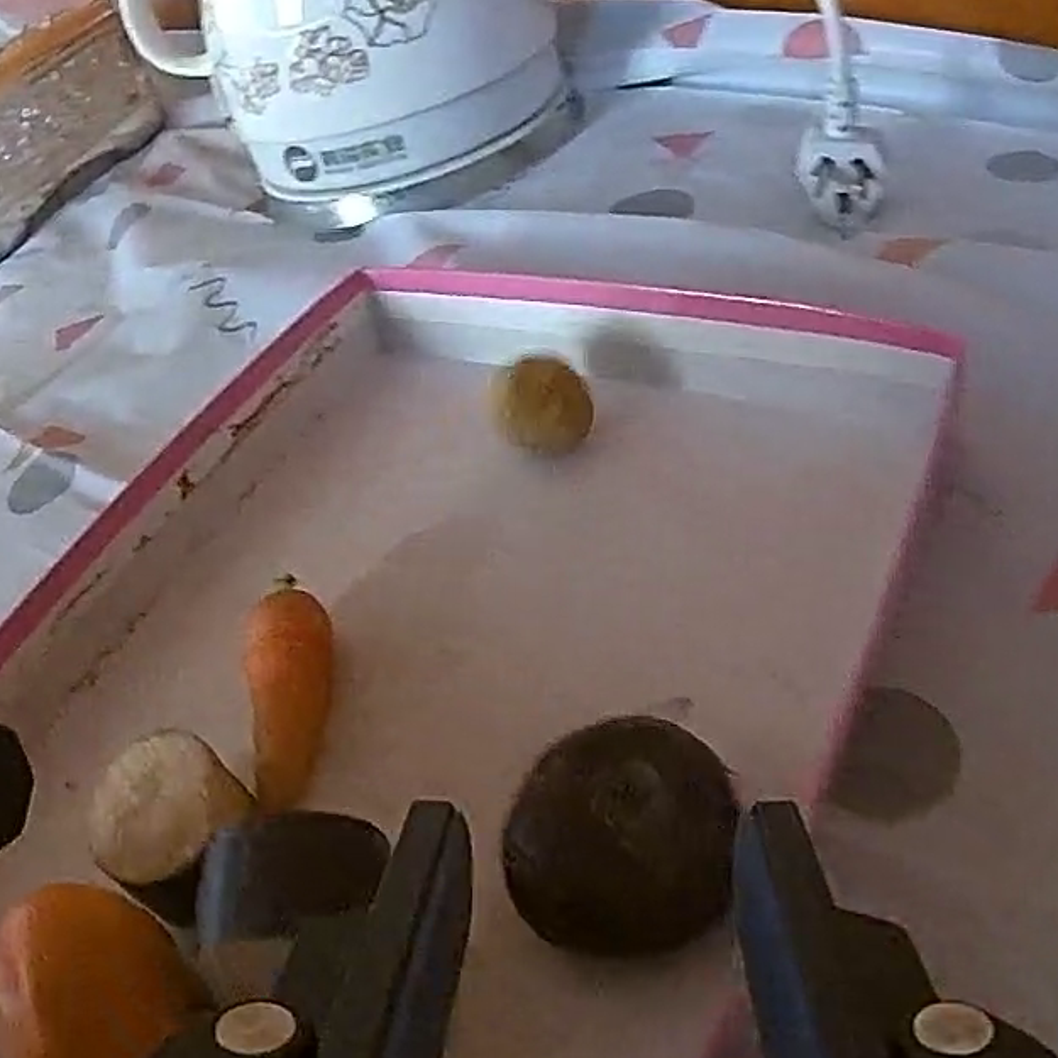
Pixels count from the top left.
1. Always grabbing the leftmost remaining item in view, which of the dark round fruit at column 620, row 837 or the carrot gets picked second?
the dark round fruit
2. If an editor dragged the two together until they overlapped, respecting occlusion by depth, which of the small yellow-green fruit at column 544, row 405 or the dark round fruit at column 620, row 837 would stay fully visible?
the dark round fruit
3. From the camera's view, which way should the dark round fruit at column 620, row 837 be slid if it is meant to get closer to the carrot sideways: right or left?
left
